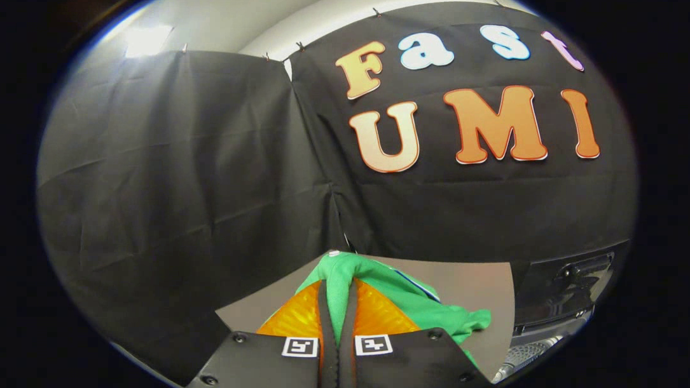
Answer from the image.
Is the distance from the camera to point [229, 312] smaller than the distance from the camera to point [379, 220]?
yes
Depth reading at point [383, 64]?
about 31.8 inches
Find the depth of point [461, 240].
about 32.1 inches
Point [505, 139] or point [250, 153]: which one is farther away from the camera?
point [250, 153]
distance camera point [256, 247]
about 34.3 inches
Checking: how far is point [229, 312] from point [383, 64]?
about 45.2 inches
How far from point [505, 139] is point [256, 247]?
about 46.2 inches
